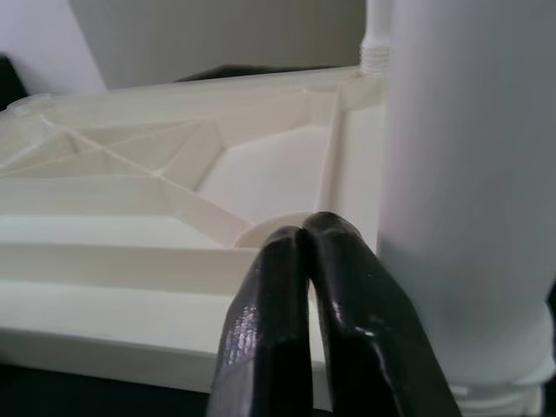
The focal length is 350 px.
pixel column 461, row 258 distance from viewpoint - 80 mm
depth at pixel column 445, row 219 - 77 mm
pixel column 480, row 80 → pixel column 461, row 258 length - 39 mm
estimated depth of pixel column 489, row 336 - 90 mm
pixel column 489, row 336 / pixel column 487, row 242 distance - 30 mm
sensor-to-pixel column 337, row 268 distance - 68 mm
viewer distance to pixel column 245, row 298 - 67 mm
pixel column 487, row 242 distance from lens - 77 mm
